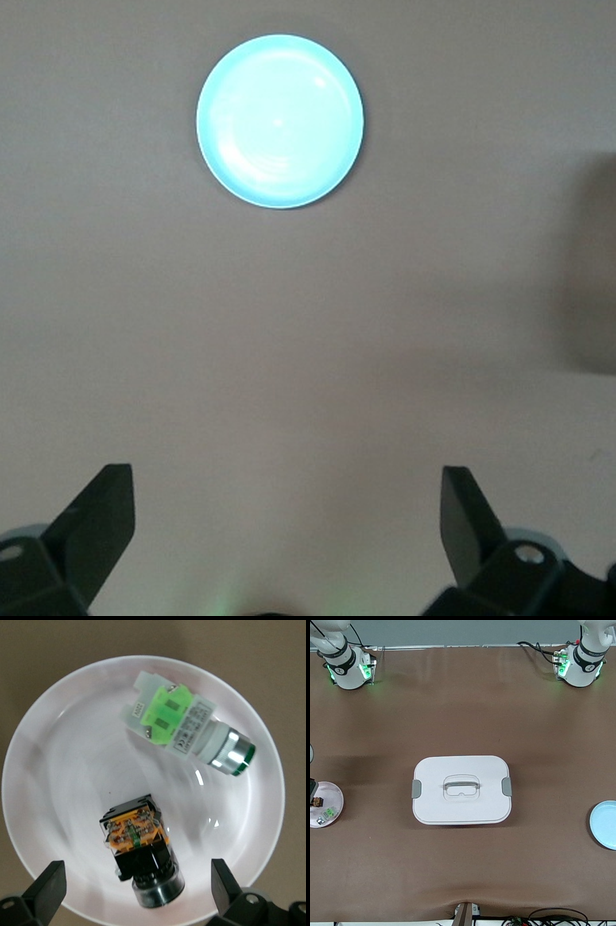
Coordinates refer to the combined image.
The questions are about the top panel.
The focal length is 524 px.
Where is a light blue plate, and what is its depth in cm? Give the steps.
Pixel: (280, 122)
Edge pixels: (219, 60), (340, 182)
Size in pixels = √((340 - 219)² + (182 - 60)²) = 172 px
Actual size ≈ 18.5 cm
Distance = focal length × actual size / size in pixels = 524 × 18.5 / 172 = 56.4 cm
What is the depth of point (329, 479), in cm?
65.9
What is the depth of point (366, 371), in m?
0.634
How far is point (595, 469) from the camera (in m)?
0.643
